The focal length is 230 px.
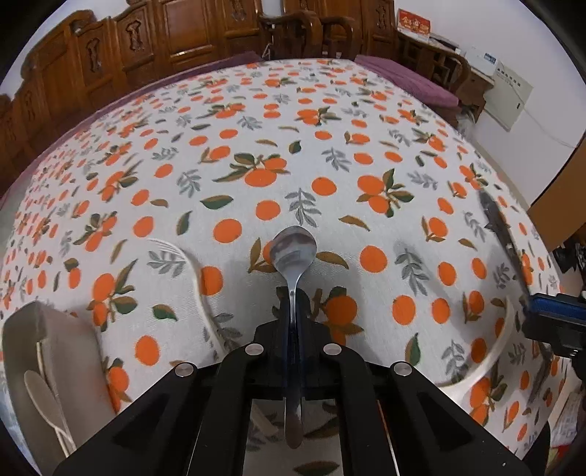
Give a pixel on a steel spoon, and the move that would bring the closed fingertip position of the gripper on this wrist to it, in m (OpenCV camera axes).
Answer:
(294,249), offset (0.001, -0.034, 0.010)

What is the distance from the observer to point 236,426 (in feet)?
0.145

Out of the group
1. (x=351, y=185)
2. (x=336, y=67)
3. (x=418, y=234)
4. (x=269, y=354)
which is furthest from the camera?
(x=336, y=67)

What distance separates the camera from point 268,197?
17.8cm

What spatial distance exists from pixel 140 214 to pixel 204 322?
11.9cm

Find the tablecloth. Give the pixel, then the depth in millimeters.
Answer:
(366, 109), 266 millimeters

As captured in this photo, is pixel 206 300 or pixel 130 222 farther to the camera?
pixel 130 222

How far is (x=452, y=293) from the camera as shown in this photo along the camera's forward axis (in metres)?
0.143

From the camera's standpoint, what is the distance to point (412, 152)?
0.730ft

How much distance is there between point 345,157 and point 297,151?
0.049 metres

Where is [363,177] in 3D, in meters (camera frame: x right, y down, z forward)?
(0.066, -0.067, 0.194)

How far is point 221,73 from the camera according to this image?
344 mm

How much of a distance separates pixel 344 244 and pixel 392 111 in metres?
0.261

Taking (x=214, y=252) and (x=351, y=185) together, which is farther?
(x=351, y=185)

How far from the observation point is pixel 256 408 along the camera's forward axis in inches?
4.21

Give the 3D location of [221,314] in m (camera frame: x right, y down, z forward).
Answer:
(-0.045, 0.041, 0.134)

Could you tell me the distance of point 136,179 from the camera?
0.190 meters

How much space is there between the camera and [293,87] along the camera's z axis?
0.965ft

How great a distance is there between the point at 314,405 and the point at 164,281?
12.9cm
